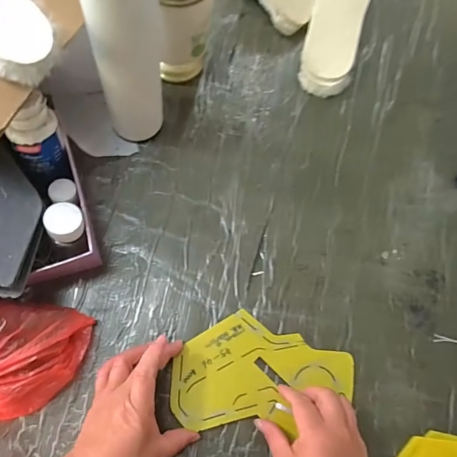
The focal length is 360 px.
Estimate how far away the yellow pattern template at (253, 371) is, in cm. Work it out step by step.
Edge pixels: (171, 375), (354, 375)
Real size ~ 20.3 cm
Apparent size = 354 - 171 = 183 px
Distance from the camera = focal length * real size / apparent size = 360 * 20.3 / 183 = 39.9 cm
